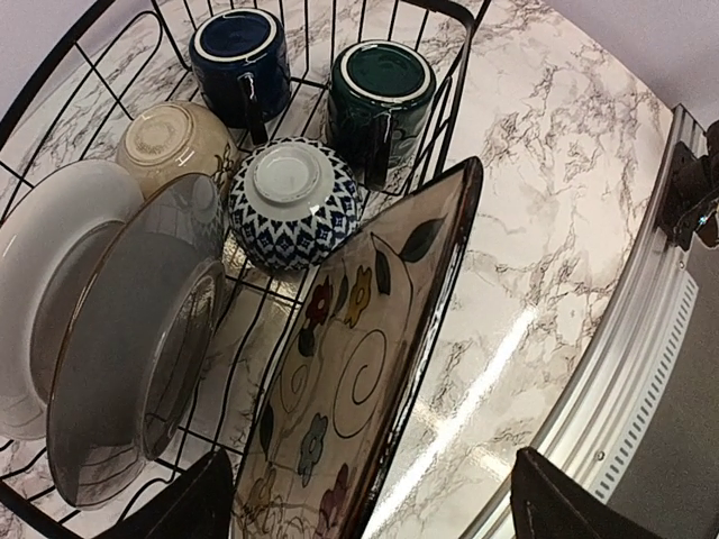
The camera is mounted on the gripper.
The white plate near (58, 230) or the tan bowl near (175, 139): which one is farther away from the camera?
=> tan bowl
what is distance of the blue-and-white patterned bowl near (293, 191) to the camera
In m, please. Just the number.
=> 0.264
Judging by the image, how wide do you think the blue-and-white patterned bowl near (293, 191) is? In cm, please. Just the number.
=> 10.0
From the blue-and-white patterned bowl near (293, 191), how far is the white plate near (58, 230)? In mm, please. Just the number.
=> 160
